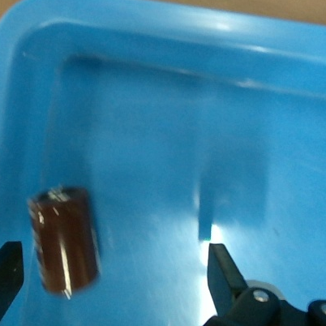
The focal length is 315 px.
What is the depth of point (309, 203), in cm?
15.5
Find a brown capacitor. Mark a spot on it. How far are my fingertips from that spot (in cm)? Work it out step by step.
Where the fingertips would meet: pixel (115, 261), depth: about 16.4 cm
Brown capacitor: pixel (64, 241), depth: about 15.3 cm
Forward = object depth - fingertip depth = 15.3 - 16.4 = -1.1 cm
Right of the fingertips: about -2.4 cm
Down from the fingertips: about -1.4 cm
Distance = sqrt(forward^2 + right^2 + down^2) = sqrt((-1.1)^2 + (-2.4)^2 + (-1.4)^2) = 3.0 cm
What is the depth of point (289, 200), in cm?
15.7
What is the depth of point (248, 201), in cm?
15.9
